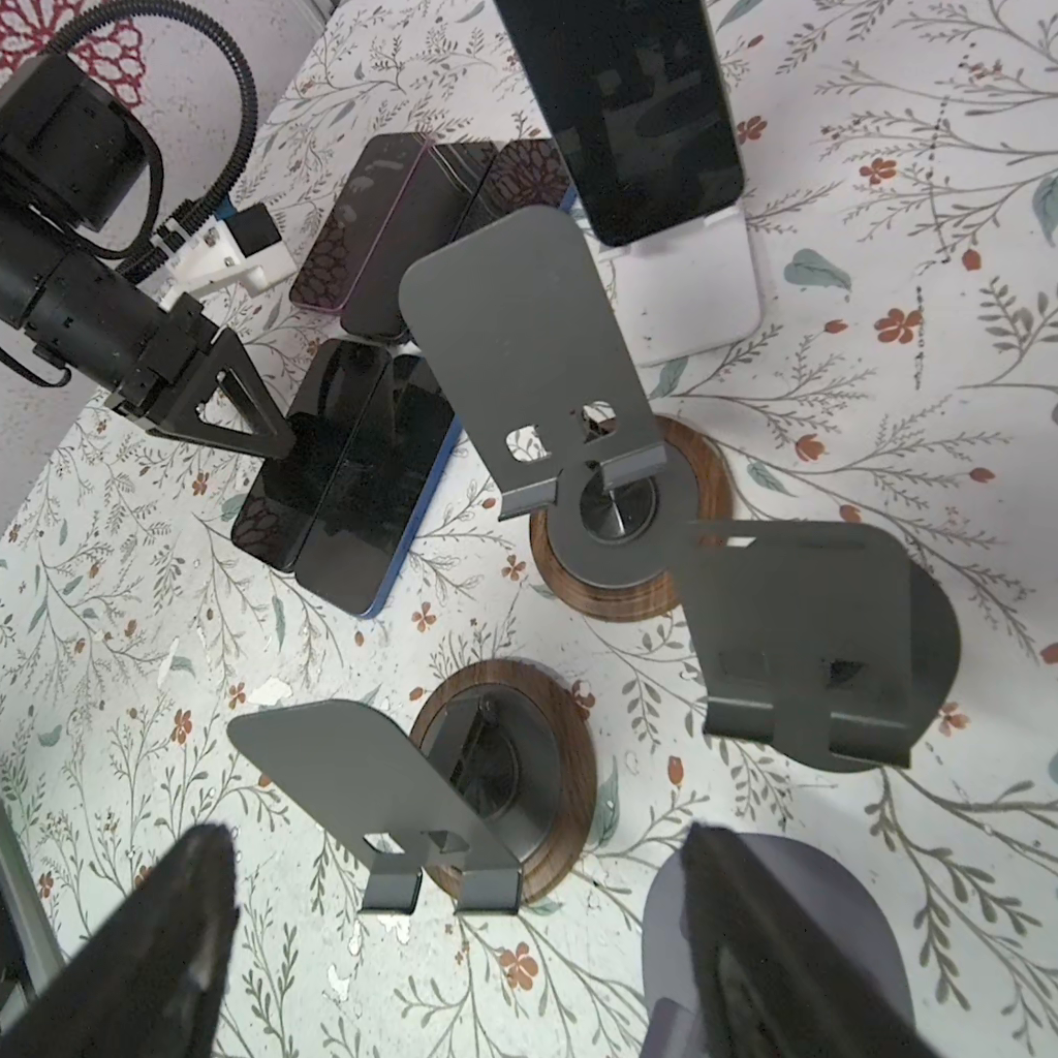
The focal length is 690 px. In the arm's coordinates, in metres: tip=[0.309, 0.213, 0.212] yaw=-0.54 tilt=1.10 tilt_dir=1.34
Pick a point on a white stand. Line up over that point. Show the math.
White stand: pixel (684, 274)
Where the gripper would land: (751, 892)
Error right in the image ≈ 0.027 m, ignoring height (the point only appears left of the landing spot because of the viewpoint)
Error up in the image ≈ 0.249 m
Image right, in the arm's axes = (cos(yaw), sin(yaw)) = (cos(-0.54), sin(-0.54)) = (0.858, -0.514)
Image up, in the arm's axes = (-sin(yaw), cos(yaw)) = (0.514, 0.858)
Move = error right × image right + error up × image up = 0.027 × (0.858, -0.514) + 0.249 × (0.514, 0.858) = (0.151, 0.200) m
Goal = tip + move = (0.309, 0.213) + (0.151, 0.200) = (0.460, 0.413) m
Length of the move = √(0.151² + 0.200²) = 0.251 m
Lined up already (within 0.02 m)? 0.251 ≥ 0.02, so no
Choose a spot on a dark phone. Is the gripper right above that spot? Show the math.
Dark phone: pixel (284, 498)
Where the gripper would land: (751, 892)
Error right in the image ≈ -0.236 m
Error up in the image ≈ 0.209 m
Image right, in the arm's axes = (cos(yaw), sin(yaw)) = (cos(-0.54), sin(-0.54)) = (0.858, -0.514)
Image up, in the arm's axes = (-sin(yaw), cos(yaw)) = (0.514, 0.858)
Move = error right × image right + error up × image up = -0.236 × (0.858, -0.514) + 0.209 × (0.514, 0.858) = (-0.095, 0.301) m
Goal = tip + move = (0.309, 0.213) + (-0.095, 0.301) = (0.214, 0.514) m
Length of the move = √((-0.095)² + 0.301²) = 0.316 m
Lined up (within 0.02 m)? 0.316 ≥ 0.02, so no
